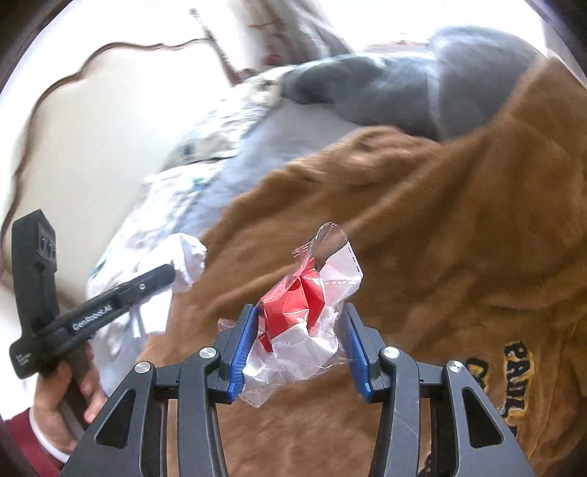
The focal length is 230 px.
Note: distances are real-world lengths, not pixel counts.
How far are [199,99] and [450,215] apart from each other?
1.24m

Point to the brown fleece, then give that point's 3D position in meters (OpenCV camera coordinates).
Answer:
[440,219], at (0.168, -0.035, 0.226)

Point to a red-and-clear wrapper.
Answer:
(296, 312)

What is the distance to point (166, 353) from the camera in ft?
1.12

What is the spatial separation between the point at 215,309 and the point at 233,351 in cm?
33.1

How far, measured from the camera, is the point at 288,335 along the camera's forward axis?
103mm

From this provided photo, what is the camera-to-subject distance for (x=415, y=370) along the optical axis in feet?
0.20

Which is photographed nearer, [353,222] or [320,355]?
[320,355]

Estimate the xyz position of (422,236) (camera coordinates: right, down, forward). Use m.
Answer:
(0.154, -0.016, 0.248)

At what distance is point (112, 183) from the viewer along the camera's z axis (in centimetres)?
66.4

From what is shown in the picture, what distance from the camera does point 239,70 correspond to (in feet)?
3.54

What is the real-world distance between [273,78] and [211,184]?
60.8cm

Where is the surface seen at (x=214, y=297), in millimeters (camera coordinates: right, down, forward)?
(-156, 90, 394)

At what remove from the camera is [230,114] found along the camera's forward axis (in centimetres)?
81.8

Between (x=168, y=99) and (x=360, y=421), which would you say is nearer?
(x=360, y=421)

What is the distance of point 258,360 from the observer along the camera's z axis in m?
0.10

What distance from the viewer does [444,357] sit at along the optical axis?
209 millimetres

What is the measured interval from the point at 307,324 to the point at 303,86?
2.671 feet

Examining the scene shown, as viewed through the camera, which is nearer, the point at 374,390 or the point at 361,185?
the point at 374,390
